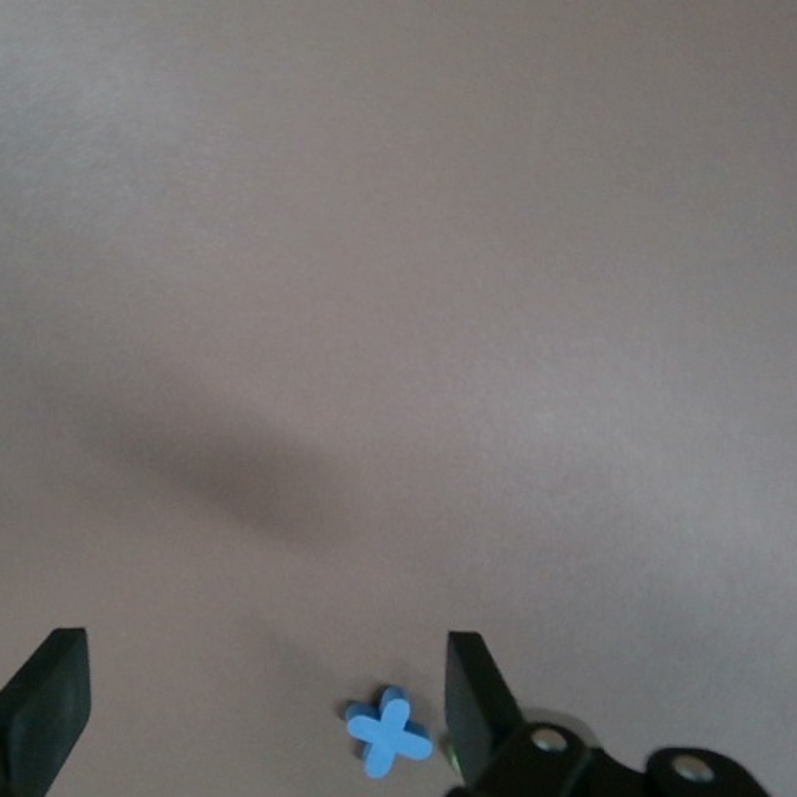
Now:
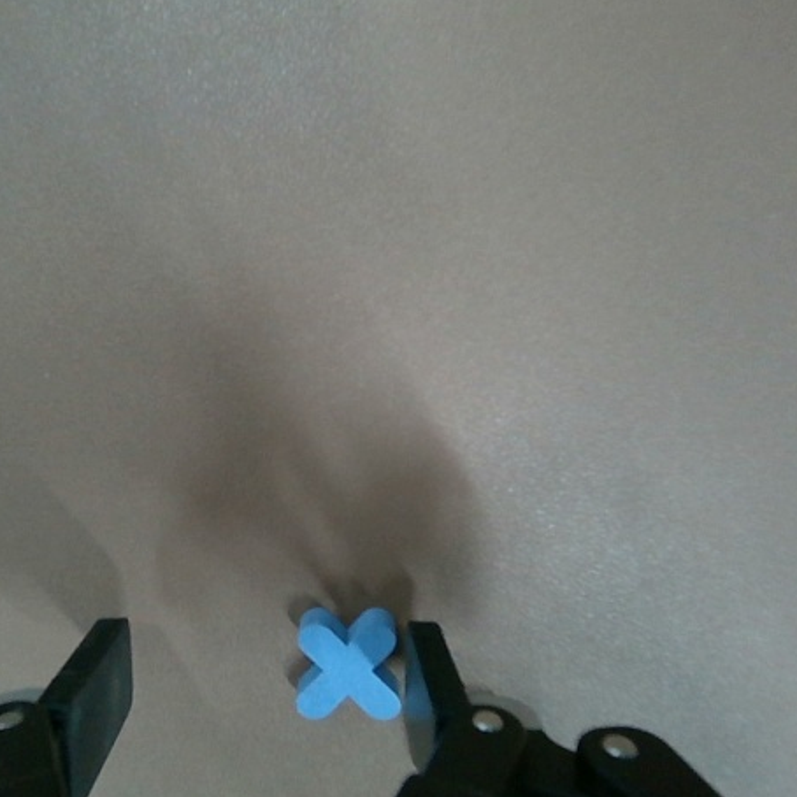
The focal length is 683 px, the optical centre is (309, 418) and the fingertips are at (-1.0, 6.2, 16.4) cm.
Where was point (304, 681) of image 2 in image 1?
[365, 755]
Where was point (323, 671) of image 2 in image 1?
[373, 744]
